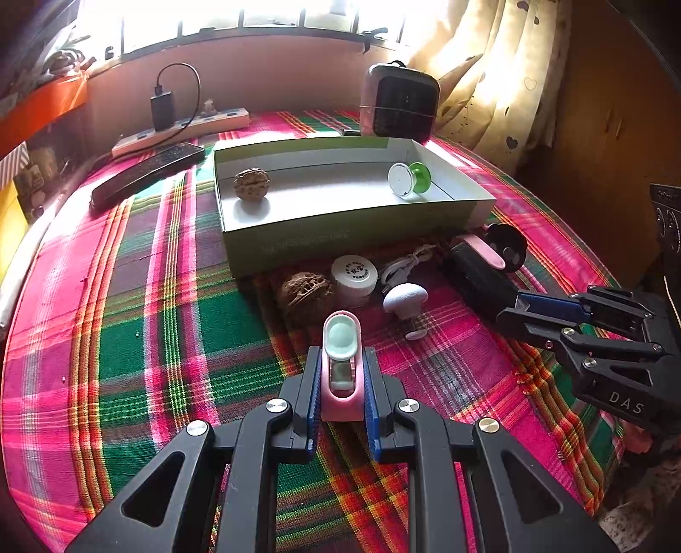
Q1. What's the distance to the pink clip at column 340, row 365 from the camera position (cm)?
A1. 10.5

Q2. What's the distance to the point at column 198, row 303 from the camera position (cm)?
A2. 14.1

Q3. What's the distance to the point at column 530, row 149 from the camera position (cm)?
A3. 71.9

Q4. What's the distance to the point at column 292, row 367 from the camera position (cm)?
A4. 12.6

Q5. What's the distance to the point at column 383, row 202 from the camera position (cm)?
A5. 23.6

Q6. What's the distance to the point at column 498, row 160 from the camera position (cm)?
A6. 77.5

